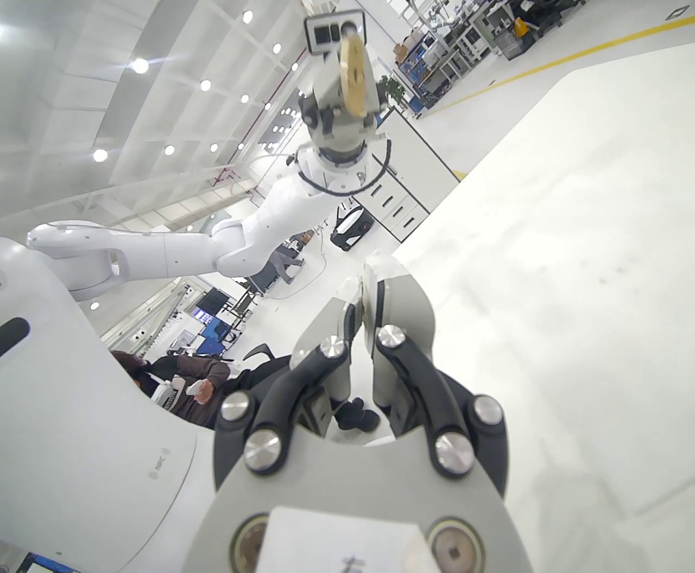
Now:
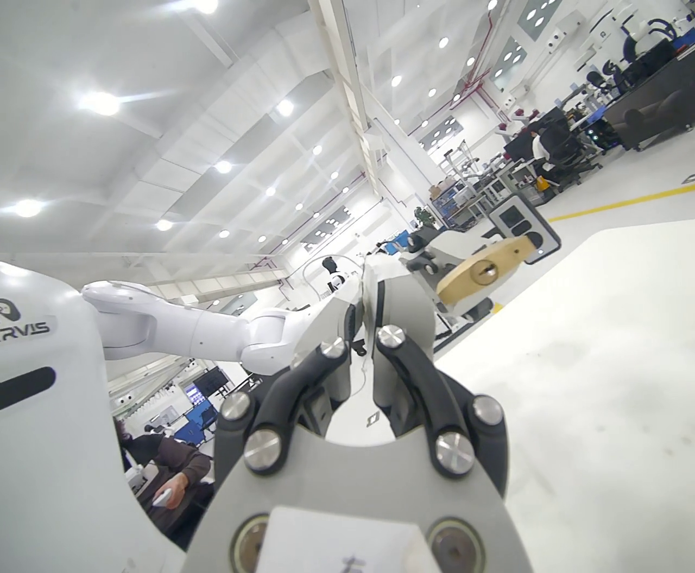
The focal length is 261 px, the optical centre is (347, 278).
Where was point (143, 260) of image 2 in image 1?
[94, 200]
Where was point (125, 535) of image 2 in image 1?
[154, 433]
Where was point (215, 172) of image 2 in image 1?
[133, 74]
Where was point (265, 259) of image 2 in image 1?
[225, 171]
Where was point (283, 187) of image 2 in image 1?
[219, 76]
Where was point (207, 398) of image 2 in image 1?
[215, 316]
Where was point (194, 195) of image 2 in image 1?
[119, 110]
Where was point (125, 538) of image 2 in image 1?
[154, 435]
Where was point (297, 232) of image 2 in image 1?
[251, 132]
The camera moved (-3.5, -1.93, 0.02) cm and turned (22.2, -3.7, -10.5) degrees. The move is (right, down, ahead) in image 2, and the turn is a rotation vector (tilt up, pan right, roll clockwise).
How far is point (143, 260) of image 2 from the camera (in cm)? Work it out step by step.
Same point in image 1: (94, 200)
Lens distortion: too large to triangulate
Depth ≈ 449.0 cm
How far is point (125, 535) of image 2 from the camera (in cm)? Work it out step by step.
Same point in image 1: (154, 433)
Lens distortion: too large to triangulate
Depth ≈ 25.9 cm
